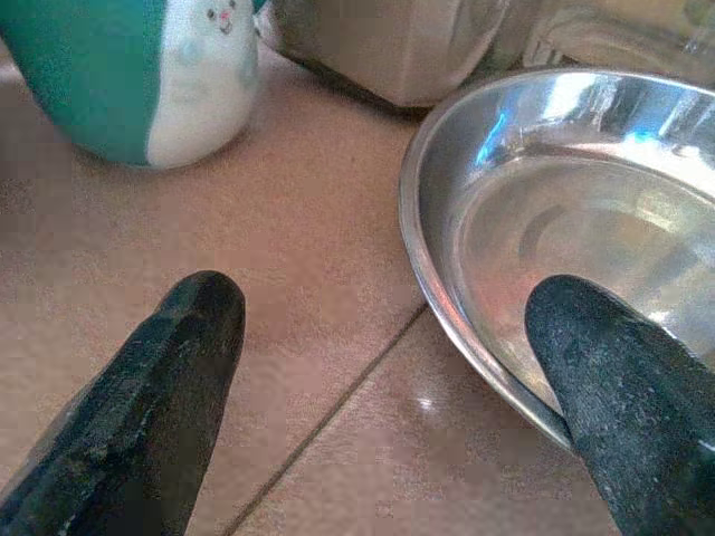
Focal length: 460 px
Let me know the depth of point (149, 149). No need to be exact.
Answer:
Looking through the camera, point (149, 149) is about 15 centimetres away.
